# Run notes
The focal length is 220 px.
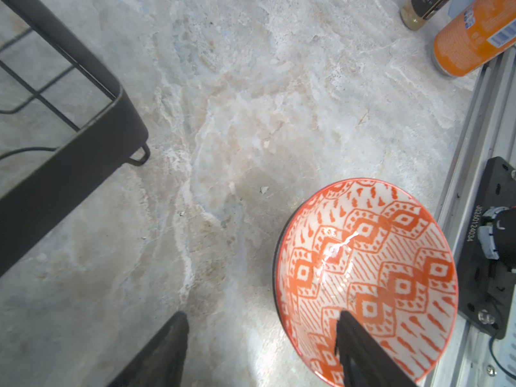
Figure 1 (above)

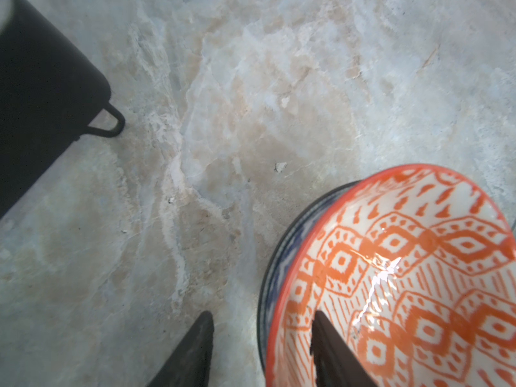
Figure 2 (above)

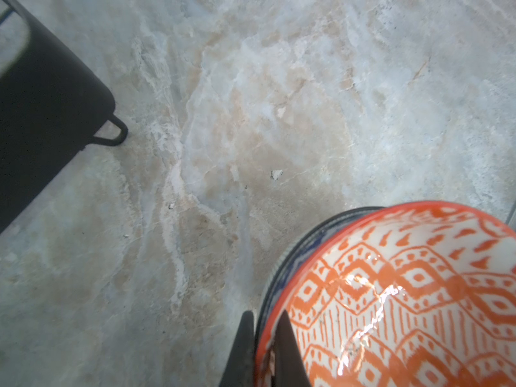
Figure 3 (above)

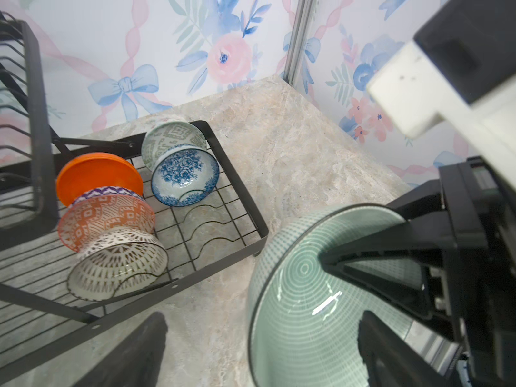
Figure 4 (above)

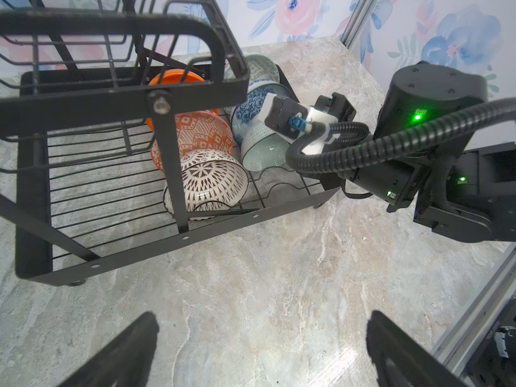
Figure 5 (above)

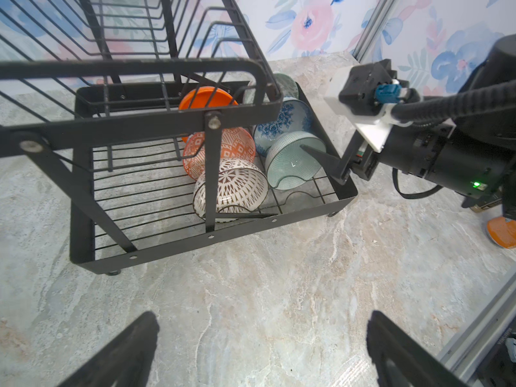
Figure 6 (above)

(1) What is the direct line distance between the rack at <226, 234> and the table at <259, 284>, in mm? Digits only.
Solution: 90
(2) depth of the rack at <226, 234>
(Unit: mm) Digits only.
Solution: 338
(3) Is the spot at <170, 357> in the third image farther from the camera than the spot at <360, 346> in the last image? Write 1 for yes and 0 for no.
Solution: 0
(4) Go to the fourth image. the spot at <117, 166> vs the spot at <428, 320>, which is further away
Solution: spot at <117, 166>
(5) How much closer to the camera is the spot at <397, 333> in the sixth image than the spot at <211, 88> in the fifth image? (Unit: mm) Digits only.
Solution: 49
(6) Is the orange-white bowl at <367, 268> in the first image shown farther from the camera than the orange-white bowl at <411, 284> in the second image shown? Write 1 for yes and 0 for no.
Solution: 1
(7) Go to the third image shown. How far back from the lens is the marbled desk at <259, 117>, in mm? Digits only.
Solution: 158
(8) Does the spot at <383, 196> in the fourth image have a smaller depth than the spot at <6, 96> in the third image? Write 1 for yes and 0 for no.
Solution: 0
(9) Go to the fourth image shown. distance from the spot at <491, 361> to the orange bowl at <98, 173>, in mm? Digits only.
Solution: 459
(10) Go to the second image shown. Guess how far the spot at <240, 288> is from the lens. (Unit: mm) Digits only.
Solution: 143
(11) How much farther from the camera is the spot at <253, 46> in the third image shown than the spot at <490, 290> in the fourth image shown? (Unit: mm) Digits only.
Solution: 70
